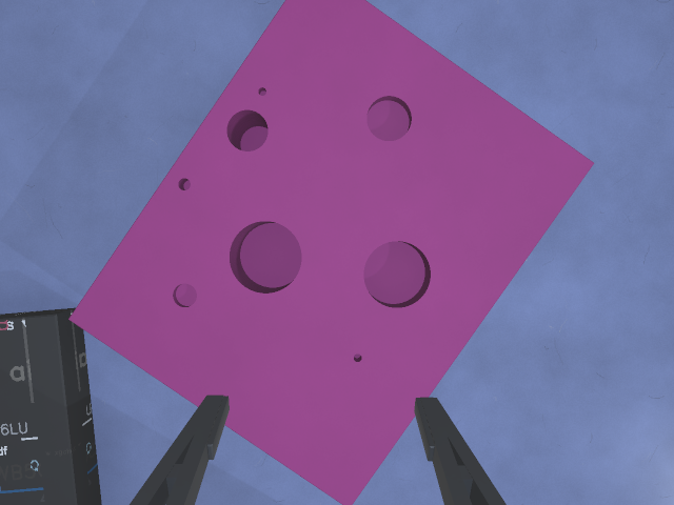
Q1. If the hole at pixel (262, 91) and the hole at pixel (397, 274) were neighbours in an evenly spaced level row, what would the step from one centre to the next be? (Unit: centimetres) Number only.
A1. 11

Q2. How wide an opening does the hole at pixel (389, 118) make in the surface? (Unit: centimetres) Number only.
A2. 2

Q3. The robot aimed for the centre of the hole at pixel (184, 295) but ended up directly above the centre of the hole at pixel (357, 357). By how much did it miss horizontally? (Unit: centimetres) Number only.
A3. 9

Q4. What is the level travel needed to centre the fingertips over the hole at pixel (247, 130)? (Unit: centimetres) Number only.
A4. 10

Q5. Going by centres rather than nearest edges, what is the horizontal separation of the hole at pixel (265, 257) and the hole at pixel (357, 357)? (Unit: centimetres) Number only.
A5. 7

